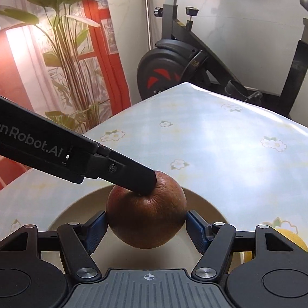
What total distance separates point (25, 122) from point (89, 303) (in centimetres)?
6.2

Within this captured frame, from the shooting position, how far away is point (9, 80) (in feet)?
1.55

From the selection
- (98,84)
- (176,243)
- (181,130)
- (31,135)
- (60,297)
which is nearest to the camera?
(60,297)

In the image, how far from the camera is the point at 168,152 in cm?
31.1

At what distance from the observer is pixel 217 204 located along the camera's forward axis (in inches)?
8.88

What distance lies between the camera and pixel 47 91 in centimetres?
58.7

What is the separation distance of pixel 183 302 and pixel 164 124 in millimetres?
348

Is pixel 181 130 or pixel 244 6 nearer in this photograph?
pixel 181 130

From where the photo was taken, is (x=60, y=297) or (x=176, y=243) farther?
(x=176, y=243)

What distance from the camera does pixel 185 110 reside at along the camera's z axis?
16.25 inches

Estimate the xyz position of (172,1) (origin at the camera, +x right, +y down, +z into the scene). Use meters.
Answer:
(0.087, -0.665, 0.693)

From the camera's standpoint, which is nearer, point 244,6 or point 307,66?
point 307,66

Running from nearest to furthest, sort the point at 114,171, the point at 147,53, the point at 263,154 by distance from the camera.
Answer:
the point at 114,171
the point at 263,154
the point at 147,53

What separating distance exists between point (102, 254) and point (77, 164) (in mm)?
151

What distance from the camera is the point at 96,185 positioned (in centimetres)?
27.9

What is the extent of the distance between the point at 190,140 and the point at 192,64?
594 mm

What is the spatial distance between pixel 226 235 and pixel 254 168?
8.22 inches

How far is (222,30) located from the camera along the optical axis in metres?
0.89

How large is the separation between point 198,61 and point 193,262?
2.606ft

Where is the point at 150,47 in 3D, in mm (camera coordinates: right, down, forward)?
(-16, -682, 1164)

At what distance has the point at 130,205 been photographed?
11.3 centimetres

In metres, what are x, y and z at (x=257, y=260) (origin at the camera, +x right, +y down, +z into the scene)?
(0.037, 0.036, 0.057)

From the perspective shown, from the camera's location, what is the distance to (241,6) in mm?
728
